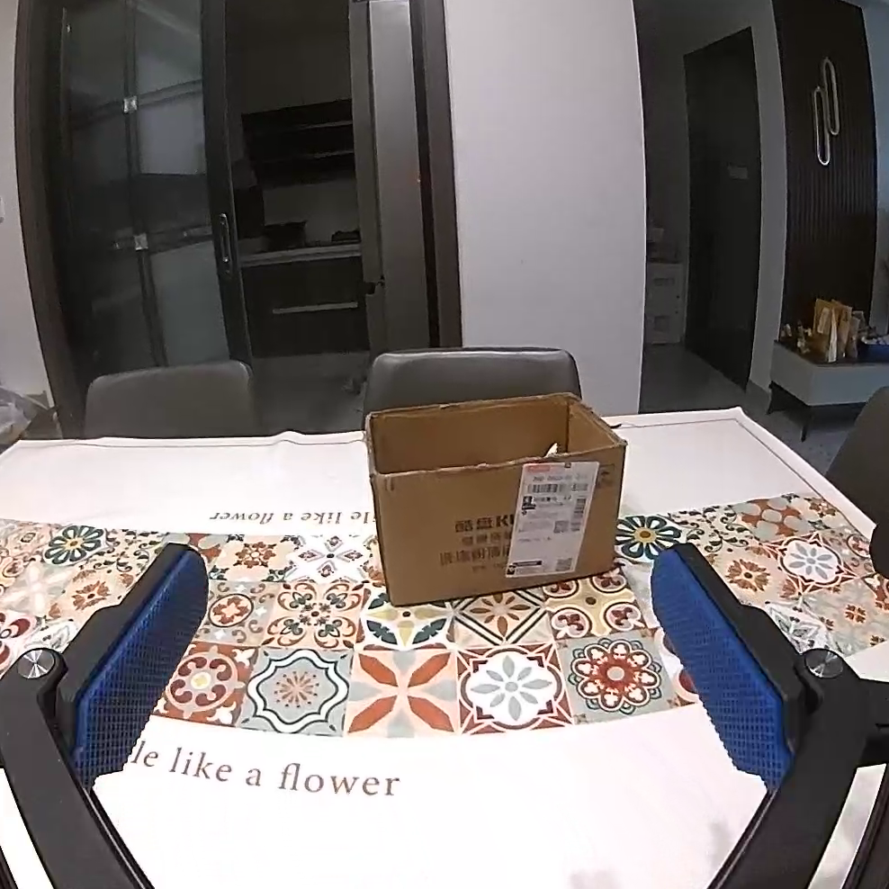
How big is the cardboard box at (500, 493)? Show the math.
Actual size ≈ 22.5 cm
Endpoints: (375, 510), (622, 478)
Size in pixels = √((622 - 375)² + (510 - 478)²) = 249 px
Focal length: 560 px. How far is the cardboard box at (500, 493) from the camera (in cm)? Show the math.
Depth = focal length · actual size / size in pixels = 560 · 22.5 / 249 = 50.6 cm
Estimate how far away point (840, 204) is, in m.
2.12
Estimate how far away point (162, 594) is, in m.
0.09
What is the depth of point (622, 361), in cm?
169.5
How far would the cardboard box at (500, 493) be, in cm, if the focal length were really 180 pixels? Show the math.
Depth = focal length · actual size / size in pixels = 180 · 22.5 / 249 = 16.3 cm
